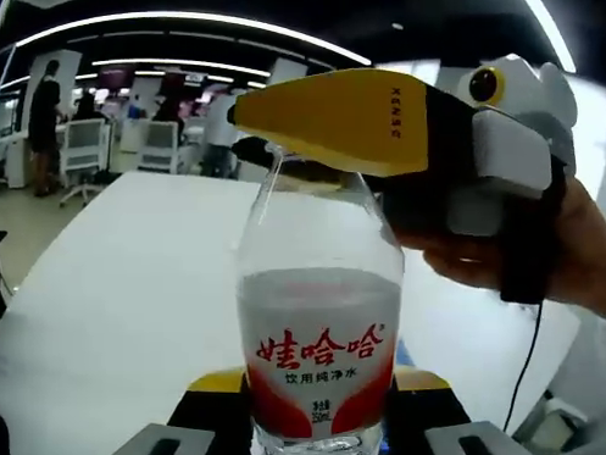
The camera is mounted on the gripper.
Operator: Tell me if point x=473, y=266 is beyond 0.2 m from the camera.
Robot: No
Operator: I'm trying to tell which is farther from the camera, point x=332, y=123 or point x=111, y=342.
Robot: Point x=111, y=342
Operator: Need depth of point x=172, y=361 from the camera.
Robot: 0.266 m
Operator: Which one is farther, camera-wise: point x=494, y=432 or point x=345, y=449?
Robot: Point x=345, y=449
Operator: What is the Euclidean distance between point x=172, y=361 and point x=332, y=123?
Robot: 0.335 m
